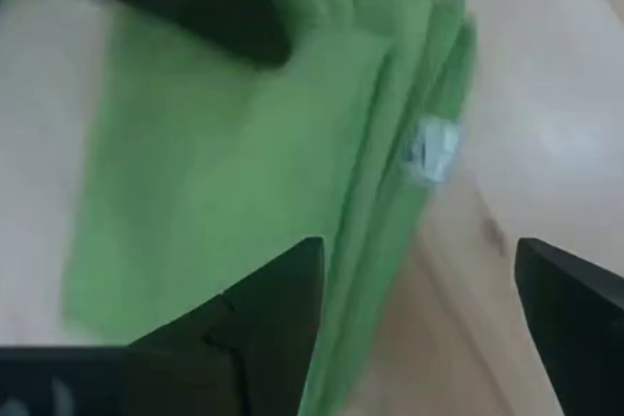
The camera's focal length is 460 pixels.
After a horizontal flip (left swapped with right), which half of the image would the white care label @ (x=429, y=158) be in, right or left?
left
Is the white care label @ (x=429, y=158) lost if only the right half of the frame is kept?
no
